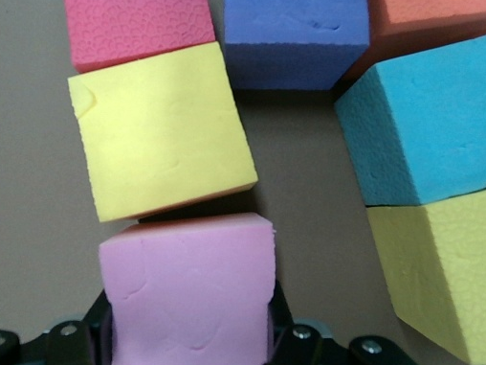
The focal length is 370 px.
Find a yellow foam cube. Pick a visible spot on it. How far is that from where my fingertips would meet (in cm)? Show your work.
Where the fingertips would meet: at (195, 308), depth ≈ 16.4 cm
Yellow foam cube: at (163, 134), depth ≈ 14.5 cm
Forward = object depth - fingertip depth = 14.5 - 16.4 = -1.9 cm
Right of the fingertips ≈ -1.1 cm
Down from the fingertips ≈ -7.5 cm
Distance = √(forward² + right² + down²) = √((-1.9)² + (-1.1)² + (-7.5)²) = 7.8 cm
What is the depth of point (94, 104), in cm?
14.7
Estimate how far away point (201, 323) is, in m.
0.130
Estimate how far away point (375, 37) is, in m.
0.157
